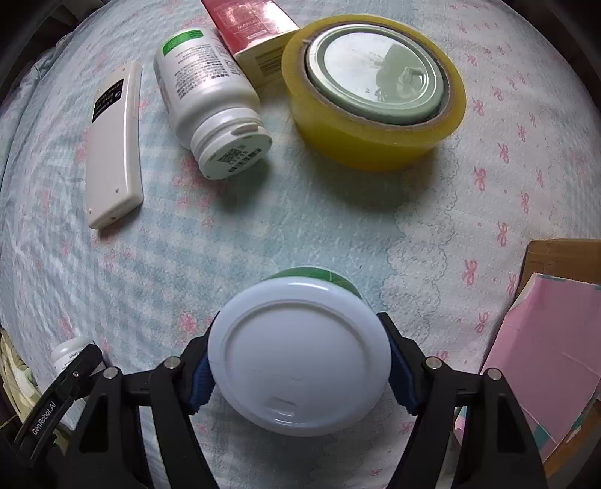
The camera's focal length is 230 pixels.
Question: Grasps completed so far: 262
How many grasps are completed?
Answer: 262 grasps

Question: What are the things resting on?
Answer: A pale blue and white patterned cloth

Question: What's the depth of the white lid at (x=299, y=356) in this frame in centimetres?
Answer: 7.7

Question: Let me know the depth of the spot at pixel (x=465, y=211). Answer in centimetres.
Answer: 11.1

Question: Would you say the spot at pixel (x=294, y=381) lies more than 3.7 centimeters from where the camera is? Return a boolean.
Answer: True

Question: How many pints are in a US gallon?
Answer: There are 8 US pints in a US gallon.

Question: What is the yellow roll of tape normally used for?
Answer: It is normally used for sealing boxes and packages.

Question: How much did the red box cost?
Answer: Can't tell from the photo

